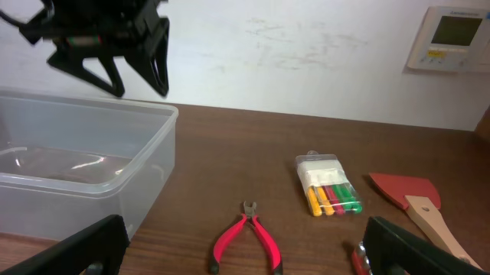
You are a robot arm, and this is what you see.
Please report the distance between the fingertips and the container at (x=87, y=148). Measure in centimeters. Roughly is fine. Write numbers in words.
Forty centimetres.
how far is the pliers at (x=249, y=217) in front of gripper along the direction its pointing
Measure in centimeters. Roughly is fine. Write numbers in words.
Seventeen centimetres.
